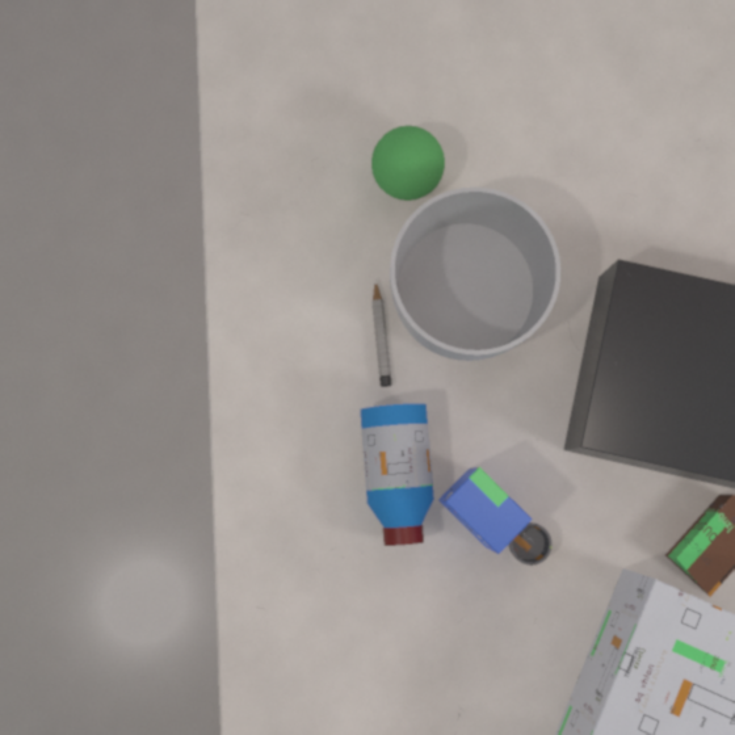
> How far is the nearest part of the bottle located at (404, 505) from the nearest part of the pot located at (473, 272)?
38 millimetres
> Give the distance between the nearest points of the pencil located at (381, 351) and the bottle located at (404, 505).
18 millimetres
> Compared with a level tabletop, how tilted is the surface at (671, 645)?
0 degrees
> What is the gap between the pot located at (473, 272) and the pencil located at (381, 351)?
9 millimetres
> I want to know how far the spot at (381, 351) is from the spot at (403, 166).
141 millimetres
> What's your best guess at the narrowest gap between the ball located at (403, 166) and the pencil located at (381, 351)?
64 millimetres
